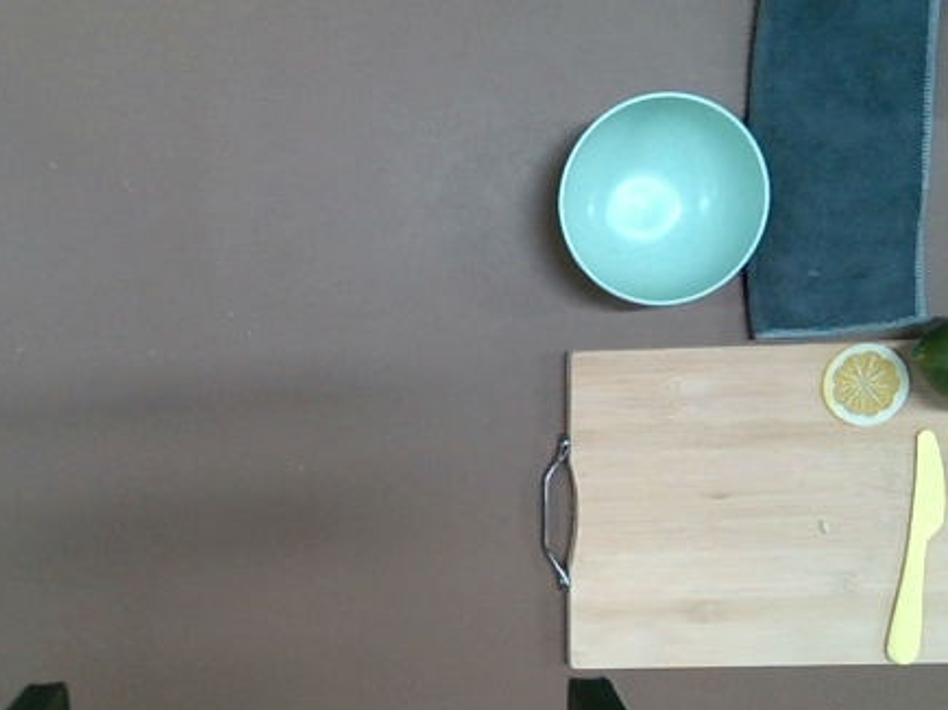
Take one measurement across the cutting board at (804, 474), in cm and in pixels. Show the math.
Real span ~ 23.7 cm
Endpoints: (804, 345), (804, 665)
Span in the image = 665 - 345 = 320 px
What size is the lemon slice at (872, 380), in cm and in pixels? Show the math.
Real span ~ 5.9 cm
Endpoints: (826, 404), (904, 365)
Span in the image = sqrt((904 - 826)**2 + (404 - 365)**2) = 87 px
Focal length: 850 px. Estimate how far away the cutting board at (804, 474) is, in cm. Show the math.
Depth = focal length * real span / span in the image = 850 * 23.7 / 320 = 63.0 cm
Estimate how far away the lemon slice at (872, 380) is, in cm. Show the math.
Depth = focal length * real span / span in the image = 850 * 5.9 / 87 = 57.6 cm
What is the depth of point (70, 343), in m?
0.614
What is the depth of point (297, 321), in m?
0.606
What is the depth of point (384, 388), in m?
0.610
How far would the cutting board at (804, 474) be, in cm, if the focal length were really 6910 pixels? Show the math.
Depth = focal length * real span / span in the image = 6910 * 23.7 / 320 = 511.8 cm
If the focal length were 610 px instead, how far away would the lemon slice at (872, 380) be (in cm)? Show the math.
Depth = focal length * real span / span in the image = 610 * 5.9 / 87 = 41.4 cm
